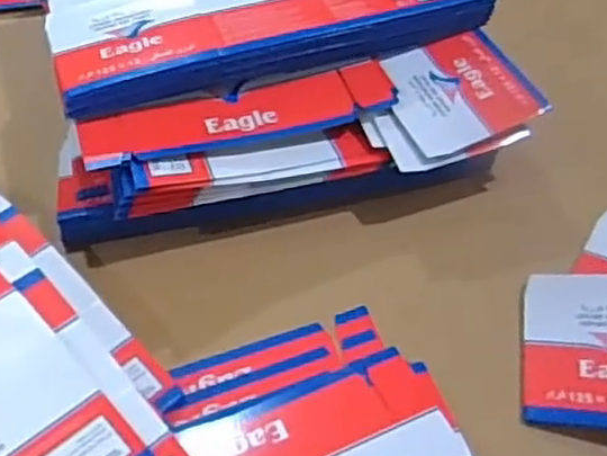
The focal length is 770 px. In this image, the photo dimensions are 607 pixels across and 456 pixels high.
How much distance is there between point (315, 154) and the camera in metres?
0.575

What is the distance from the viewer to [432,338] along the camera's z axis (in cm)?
53.7

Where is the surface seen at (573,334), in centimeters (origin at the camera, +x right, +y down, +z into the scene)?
(17.9, 6.8, 52.4)

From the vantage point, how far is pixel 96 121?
54.3cm

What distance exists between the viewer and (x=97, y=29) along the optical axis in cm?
56.7

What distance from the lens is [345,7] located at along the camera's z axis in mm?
580

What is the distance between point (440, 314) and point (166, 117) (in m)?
0.240

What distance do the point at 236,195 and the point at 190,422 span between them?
156mm

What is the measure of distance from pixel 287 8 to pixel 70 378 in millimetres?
307

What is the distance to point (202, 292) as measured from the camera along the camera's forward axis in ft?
1.866

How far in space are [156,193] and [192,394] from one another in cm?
13.6

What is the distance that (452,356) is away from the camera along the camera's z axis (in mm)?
528

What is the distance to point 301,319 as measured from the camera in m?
0.554

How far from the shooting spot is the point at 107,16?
1.900 ft

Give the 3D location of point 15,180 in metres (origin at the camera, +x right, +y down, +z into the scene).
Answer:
(-0.237, -0.041, 0.627)

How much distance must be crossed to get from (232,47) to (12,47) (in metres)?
0.301

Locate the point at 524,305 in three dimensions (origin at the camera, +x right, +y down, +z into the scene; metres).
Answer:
(0.154, 0.051, 0.548)
